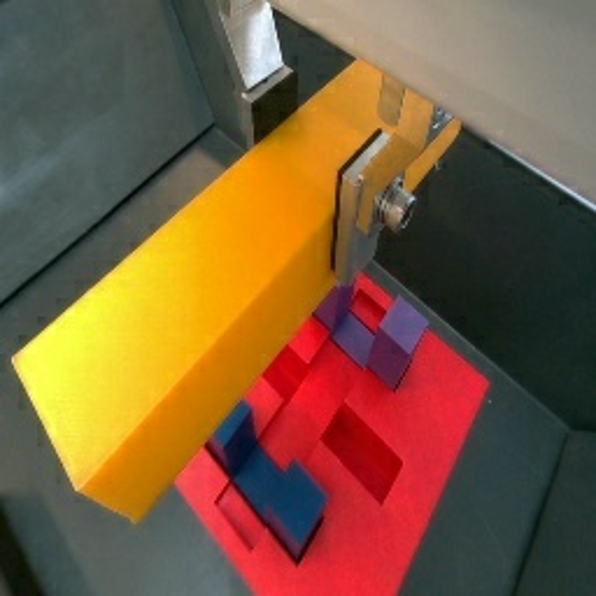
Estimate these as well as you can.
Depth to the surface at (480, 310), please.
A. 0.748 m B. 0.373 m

B.

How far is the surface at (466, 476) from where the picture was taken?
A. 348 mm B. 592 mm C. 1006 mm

A.

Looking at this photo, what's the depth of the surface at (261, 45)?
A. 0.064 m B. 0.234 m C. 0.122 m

C.

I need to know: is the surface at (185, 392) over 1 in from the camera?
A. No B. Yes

B.

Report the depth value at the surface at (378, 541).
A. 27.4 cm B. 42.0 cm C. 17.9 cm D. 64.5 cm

A.

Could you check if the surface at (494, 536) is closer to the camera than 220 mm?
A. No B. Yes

A.

